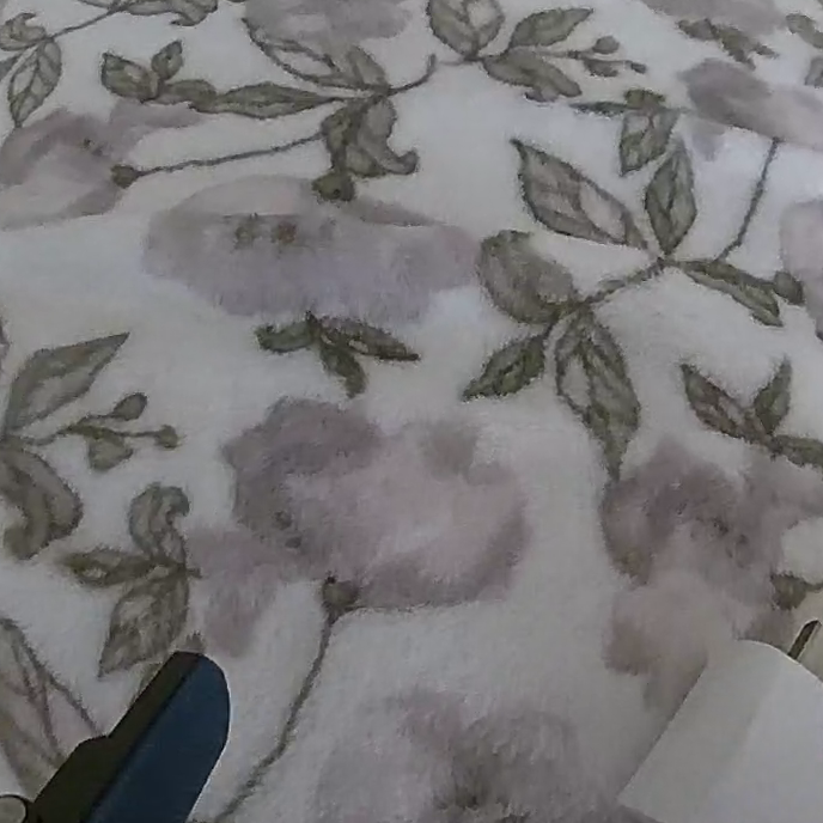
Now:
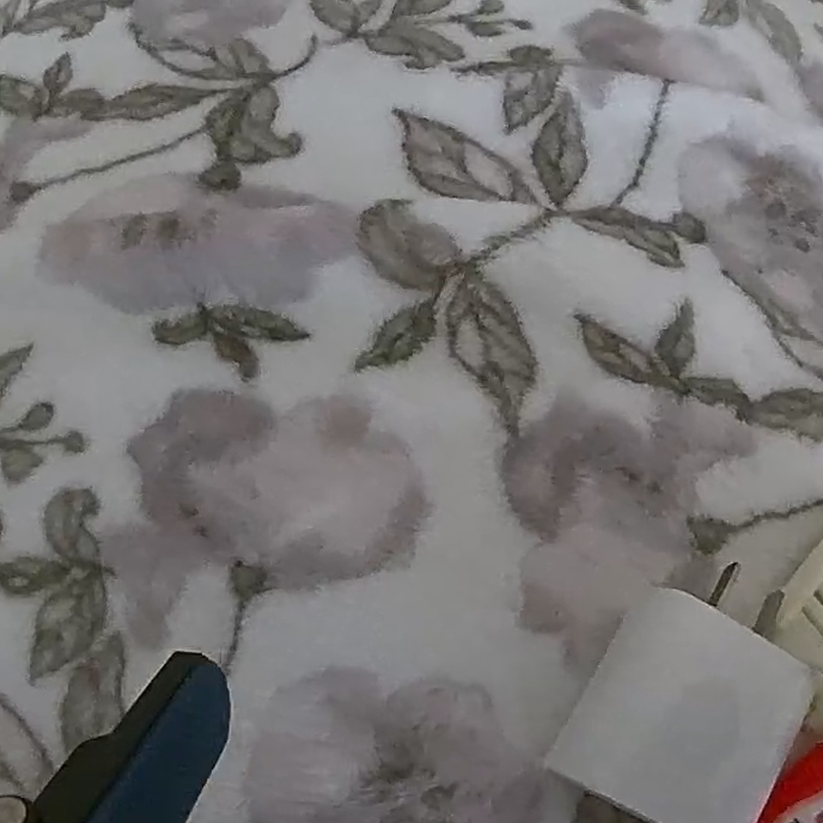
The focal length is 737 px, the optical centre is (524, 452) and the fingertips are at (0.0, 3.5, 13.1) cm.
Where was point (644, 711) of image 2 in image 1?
[716, 754]
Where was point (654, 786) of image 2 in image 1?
out of view
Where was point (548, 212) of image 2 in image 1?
[660, 260]
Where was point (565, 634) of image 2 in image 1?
[649, 676]
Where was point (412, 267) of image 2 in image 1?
[528, 301]
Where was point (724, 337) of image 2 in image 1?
[816, 399]
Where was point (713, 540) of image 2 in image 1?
[792, 596]
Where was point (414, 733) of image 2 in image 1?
[493, 761]
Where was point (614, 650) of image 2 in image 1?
[694, 694]
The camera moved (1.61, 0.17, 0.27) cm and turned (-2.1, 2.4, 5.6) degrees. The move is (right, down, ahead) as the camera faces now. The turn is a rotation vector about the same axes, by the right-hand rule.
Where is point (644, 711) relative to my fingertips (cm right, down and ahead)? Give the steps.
Match in image 1: (716, 754)
Lens distortion: too large to triangulate
Depth: about 12.8 cm
Right of the camera: about 2.2 cm
Down from the camera: about 4.7 cm
From the fingertips = (right, down, depth) - fingertips = (2.2, 4.7, 12.8) - (0.0, 3.5, 13.1) = (2.2, 1.2, -0.3) cm
Between the fingers? maybe
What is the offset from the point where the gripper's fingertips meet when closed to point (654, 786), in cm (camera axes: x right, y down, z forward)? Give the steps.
Match in image 1: out of view, so can't triangulate
Depth: about 12.3 cm
Right of the camera: about 2.4 cm
Down from the camera: about 6.1 cm
From the fingertips = (right, down, depth) - fingertips = (2.4, 6.1, 12.3) - (0.0, 3.5, 13.1) = (2.4, 2.6, -0.8) cm
Between the fingers? no
